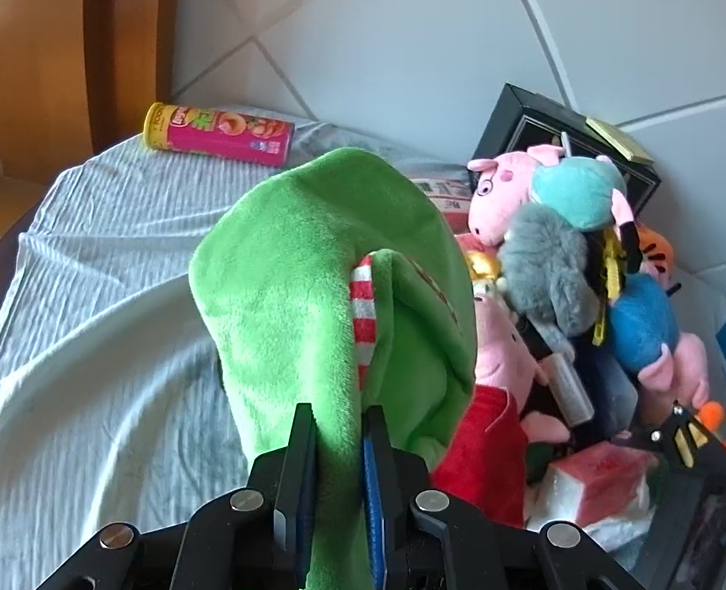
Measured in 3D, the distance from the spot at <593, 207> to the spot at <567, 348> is 0.149 m.
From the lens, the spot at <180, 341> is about 0.370 m away.
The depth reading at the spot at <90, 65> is 0.530 m.
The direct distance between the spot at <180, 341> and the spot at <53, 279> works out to 0.170 m.
